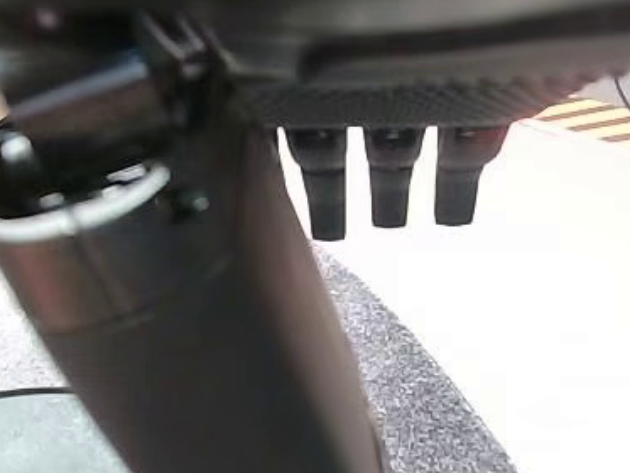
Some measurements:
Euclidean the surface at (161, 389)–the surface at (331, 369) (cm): 3
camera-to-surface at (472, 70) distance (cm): 6
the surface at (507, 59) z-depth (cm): 6
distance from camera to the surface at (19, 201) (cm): 7
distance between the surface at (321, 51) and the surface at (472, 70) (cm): 2
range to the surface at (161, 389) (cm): 7
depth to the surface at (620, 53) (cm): 7
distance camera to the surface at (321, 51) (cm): 6
